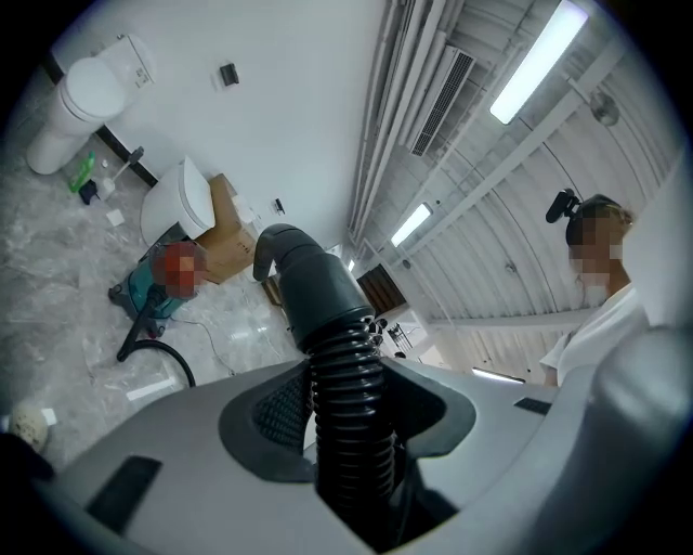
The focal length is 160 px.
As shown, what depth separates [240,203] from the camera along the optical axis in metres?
1.26

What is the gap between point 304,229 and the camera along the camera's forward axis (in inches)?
128.69

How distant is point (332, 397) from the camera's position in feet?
0.26

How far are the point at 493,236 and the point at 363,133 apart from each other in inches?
84.13

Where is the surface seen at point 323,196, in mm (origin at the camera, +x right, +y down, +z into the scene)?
(-383, -1446, 2681)

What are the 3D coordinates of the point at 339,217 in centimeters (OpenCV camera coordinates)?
(-13.0, -143.6, 366.2)

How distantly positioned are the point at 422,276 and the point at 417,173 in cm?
175.6

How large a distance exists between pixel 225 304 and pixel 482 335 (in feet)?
12.79

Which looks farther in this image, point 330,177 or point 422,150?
point 330,177

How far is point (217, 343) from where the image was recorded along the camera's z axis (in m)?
1.03

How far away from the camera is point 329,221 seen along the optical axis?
3.60m

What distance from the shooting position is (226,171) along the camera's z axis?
4.273ft

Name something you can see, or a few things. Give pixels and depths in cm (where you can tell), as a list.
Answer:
- smooth cuff (313, 286)
- ribbed hose (348, 417): 7.1 cm

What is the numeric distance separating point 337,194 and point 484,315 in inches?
130.98

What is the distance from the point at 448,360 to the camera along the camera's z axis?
3.55 metres

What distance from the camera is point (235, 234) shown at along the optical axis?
1.13 metres

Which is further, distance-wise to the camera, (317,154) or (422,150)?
(317,154)
